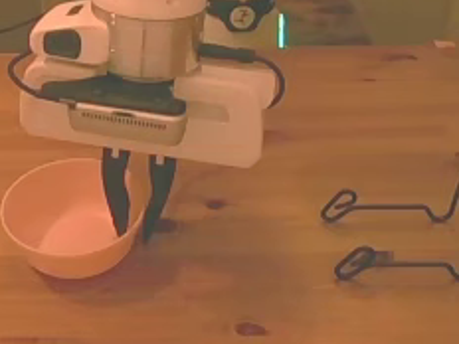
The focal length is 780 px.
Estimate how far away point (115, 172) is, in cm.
65.7
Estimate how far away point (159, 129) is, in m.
0.62
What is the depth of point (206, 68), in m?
0.60
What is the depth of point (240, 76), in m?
0.59
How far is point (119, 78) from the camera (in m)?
0.60
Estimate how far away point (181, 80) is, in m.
0.60
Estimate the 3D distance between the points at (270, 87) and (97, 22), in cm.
14.1
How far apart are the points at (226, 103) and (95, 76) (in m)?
0.10
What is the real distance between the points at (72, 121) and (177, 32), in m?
0.13
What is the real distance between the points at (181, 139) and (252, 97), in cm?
6.8
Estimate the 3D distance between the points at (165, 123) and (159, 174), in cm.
5.3
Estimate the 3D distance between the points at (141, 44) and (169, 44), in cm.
2.0
